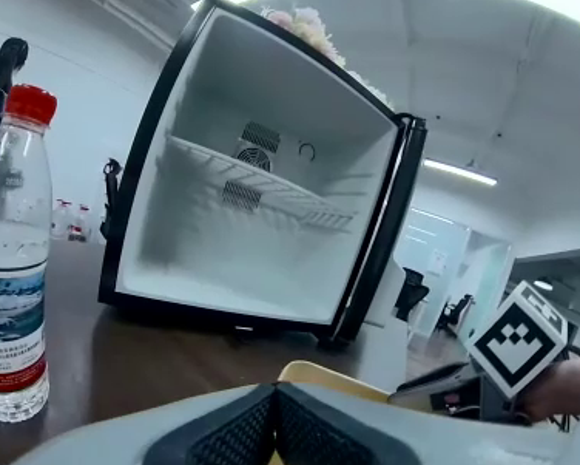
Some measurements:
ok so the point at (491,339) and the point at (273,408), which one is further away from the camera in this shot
The point at (491,339).
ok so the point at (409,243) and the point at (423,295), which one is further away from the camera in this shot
The point at (409,243).
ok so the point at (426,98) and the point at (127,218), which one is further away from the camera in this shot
The point at (426,98).
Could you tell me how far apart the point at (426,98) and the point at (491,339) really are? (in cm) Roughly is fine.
About 444cm.
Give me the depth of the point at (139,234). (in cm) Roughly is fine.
About 30cm.
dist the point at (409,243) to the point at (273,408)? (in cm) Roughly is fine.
About 500cm.
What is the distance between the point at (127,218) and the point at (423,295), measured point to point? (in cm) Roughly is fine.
About 294cm.
